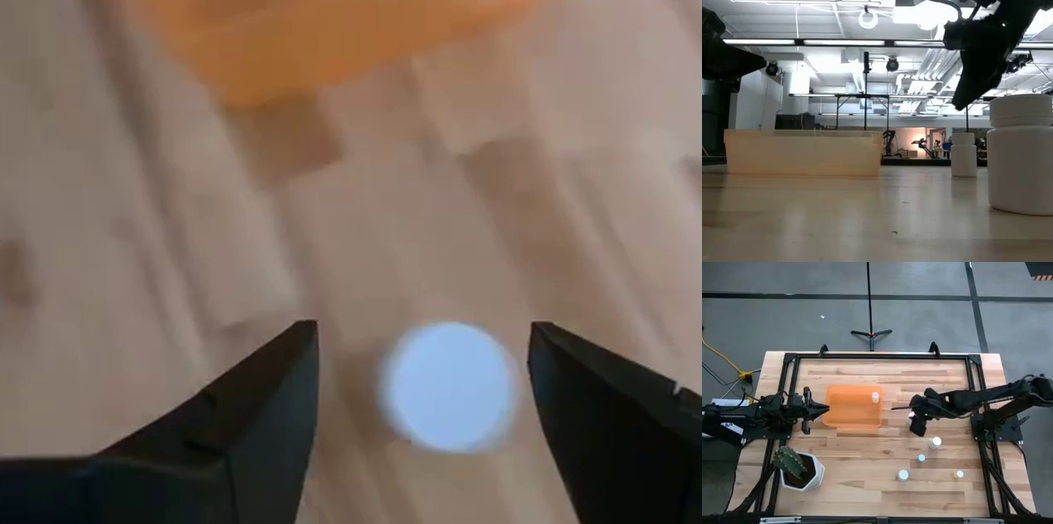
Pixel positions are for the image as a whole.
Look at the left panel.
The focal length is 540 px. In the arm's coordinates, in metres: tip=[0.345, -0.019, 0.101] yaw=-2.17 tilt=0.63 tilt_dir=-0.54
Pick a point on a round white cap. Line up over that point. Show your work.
Round white cap: at (450, 384)
Going straight down, the gripper lands at: (423, 359)
Offset right in the picture ≈ 0.007 m
Offset up in the picture ≈ -0.007 m
Picture right, in the arm's axes = (cos(yaw), sin(yaw)) = (cos(-2.17), sin(-2.17)) = (-0.564, -0.826)
Picture up, in the arm's axes = (-sin(yaw), cos(yaw)) = (0.826, -0.564)
Move = offset right × picture right + offset up × picture up = 0.007 × (-0.564, -0.826) + (-0.007) × (0.826, -0.564) = (-0.010, -0.002) m
New position = tip + move = (0.345, -0.019) + (-0.010, -0.002) = (0.335, -0.021) m
Length of the move = √((-0.010)² + (-0.002)²) = 0.010 m
Lined up to begin with (within 0.02 m)? 0.010 < 0.02, so yes
